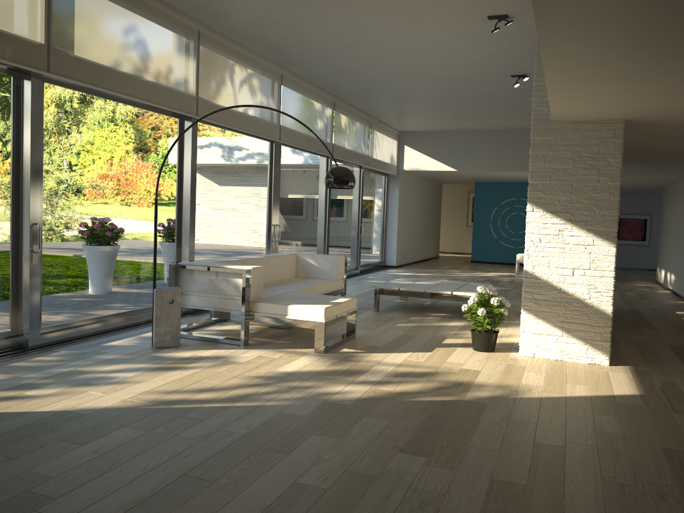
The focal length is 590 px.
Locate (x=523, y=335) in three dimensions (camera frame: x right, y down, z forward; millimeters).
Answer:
(1521, 728, 4968)

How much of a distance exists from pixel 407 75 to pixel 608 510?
259 inches

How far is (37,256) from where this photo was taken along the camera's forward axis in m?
4.52

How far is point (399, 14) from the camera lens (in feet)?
18.5

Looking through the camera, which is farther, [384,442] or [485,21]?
[485,21]

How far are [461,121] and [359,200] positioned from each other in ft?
8.22

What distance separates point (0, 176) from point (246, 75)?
3370 mm

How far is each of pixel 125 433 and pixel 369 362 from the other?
2079 mm

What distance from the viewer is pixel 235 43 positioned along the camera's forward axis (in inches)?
263

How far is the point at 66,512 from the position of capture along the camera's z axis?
215 centimetres

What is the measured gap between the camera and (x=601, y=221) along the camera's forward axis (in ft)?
15.4

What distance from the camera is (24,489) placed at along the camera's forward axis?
7.60 feet

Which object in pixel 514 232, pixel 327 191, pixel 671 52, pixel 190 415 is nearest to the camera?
pixel 671 52

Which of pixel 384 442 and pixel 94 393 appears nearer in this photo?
pixel 384 442

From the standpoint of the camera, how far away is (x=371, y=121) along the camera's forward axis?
11.4 metres

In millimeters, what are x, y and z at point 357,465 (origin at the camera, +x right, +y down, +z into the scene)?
(67, 971, 2651)

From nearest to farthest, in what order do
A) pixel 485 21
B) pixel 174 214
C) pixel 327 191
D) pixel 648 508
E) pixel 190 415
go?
1. pixel 648 508
2. pixel 190 415
3. pixel 485 21
4. pixel 174 214
5. pixel 327 191

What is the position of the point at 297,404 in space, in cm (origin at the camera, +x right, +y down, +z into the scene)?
(-26, 91, 348)

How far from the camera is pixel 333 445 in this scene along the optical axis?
288 cm

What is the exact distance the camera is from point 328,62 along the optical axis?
295 inches

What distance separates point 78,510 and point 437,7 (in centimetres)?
489

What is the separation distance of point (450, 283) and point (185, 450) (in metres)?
5.38
